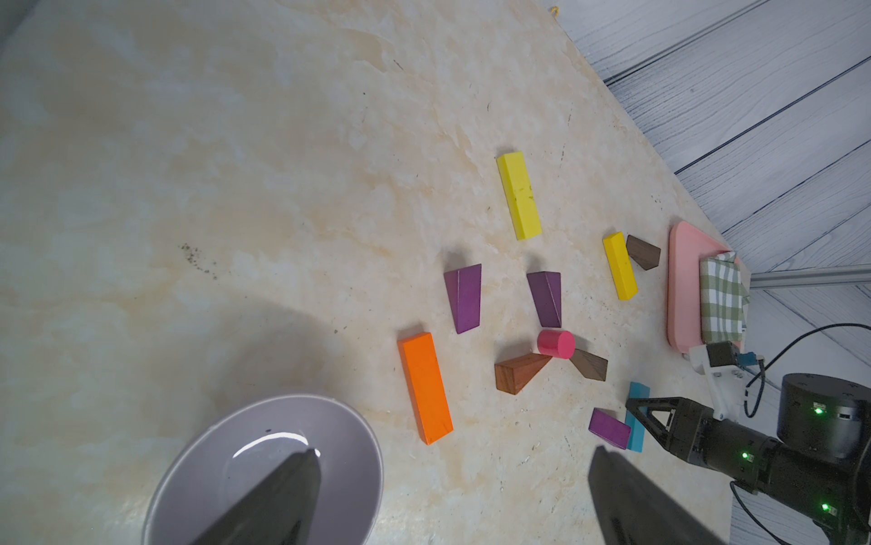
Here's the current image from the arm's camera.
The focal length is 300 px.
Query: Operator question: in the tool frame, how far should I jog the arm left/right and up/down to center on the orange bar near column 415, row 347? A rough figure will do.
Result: Left 26 millimeters, down 76 millimeters.
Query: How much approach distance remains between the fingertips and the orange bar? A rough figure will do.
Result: 155 millimeters.
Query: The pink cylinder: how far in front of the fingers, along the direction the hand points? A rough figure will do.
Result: 217 millimeters.
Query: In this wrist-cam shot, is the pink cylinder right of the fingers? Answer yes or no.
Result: Yes.
